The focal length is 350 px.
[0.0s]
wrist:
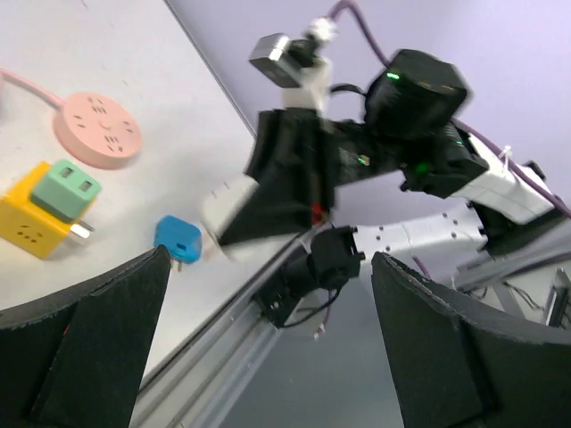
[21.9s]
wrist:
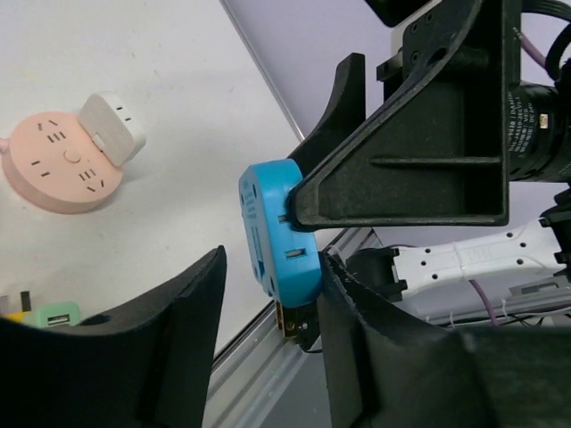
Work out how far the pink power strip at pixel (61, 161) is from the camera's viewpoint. Its depth is about 13.1 inches.
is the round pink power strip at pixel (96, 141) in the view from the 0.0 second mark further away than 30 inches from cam no
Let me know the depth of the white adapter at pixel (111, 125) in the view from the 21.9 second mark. 13.3 inches.
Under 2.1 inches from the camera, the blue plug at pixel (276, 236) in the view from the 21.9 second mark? no
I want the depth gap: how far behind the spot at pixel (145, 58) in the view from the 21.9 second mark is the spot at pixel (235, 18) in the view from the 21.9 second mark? 9.4 inches.
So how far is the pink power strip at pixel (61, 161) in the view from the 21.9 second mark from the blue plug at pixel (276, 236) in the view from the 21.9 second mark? Around 12.1 inches.
